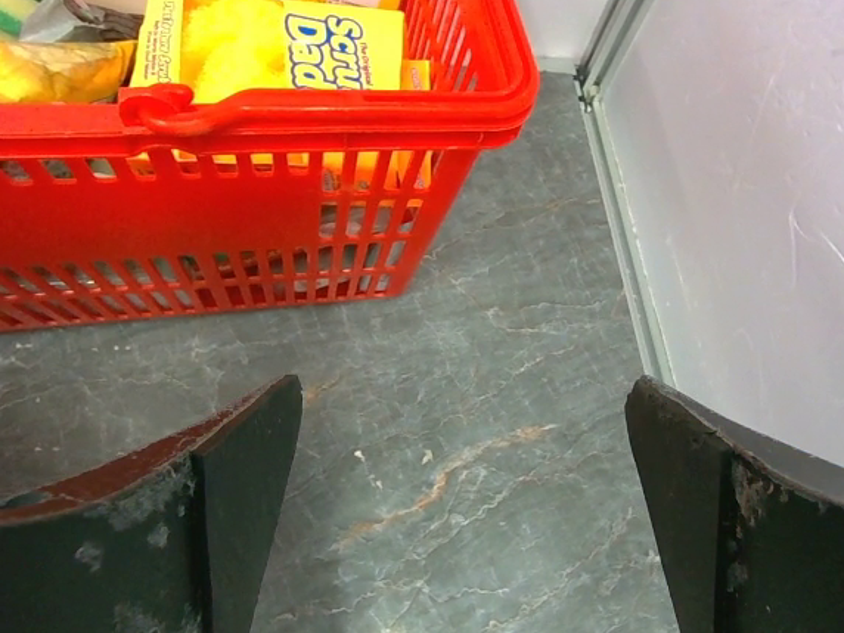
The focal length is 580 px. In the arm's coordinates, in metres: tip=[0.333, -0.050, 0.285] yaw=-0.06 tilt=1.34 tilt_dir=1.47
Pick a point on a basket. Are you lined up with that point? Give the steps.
Basket: pixel (109, 239)
Spot straight below the gripper: (394, 523)
Error right in the image: about -0.157 m
Error up in the image: about 0.118 m
Image right, in the arm's axes = (cos(yaw), sin(yaw)) = (cos(-0.06), sin(-0.06)) = (0.998, -0.060)
Image up, in the arm's axes = (-sin(yaw), cos(yaw)) = (0.060, 0.998)
Move = error right * image right + error up * image up = -0.157 * (0.998, -0.060) + 0.118 * (0.060, 0.998) = (-0.150, 0.127) m
Target = tip + move = (0.333, -0.050) + (-0.150, 0.127) = (0.183, 0.077) m
Distance to move = sqrt((-0.150)^2 + 0.127^2) = 0.197 m
Lined up (within 0.02 m)? 0.197 >= 0.02, so no
